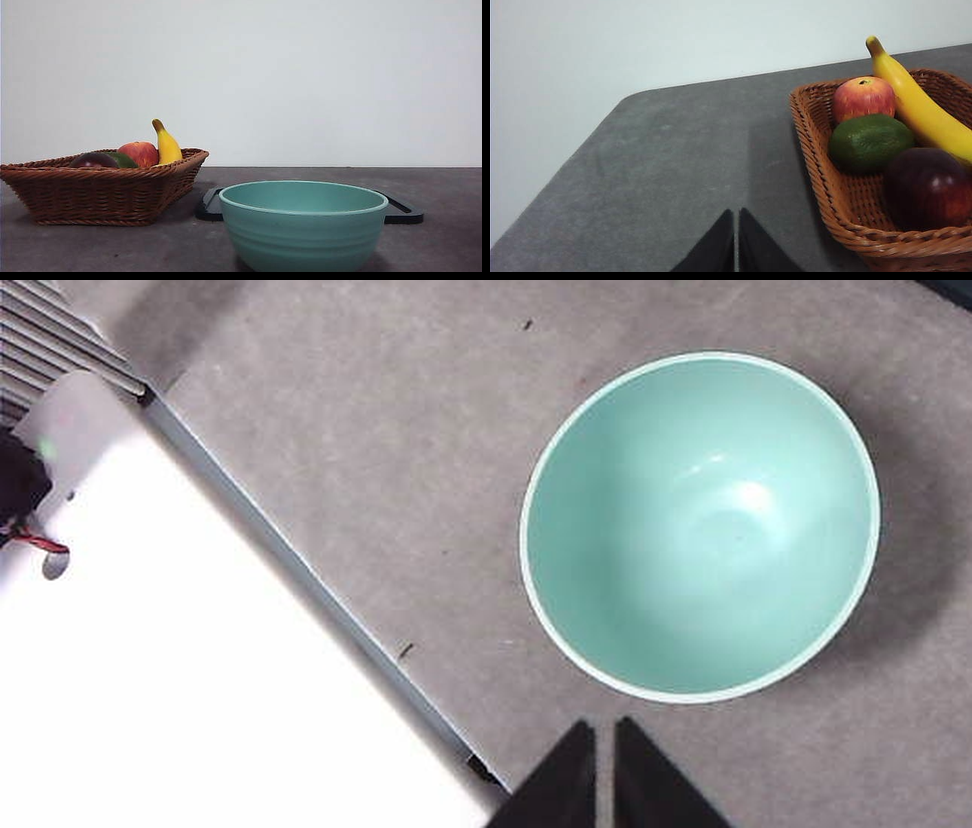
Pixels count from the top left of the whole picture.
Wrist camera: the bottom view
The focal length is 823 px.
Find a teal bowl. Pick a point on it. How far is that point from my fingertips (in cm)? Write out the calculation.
Where the fingertips would meet: at (605, 747), depth: about 12.3 cm
Teal bowl: at (699, 523), depth: about 32.2 cm
Ahead = object depth - fingertip depth = 32.2 - 12.3 = 19.9 cm
Right of the fingertips: about 3.8 cm
Down from the fingertips: about -3.9 cm
Total distance = sqrt(ahead^2 + right^2 + down^2) = sqrt(19.9^2 + 3.8^2 + (-3.9)^2) = 20.6 cm
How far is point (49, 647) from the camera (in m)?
0.422
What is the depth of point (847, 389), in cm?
32.1
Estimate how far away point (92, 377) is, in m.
0.465
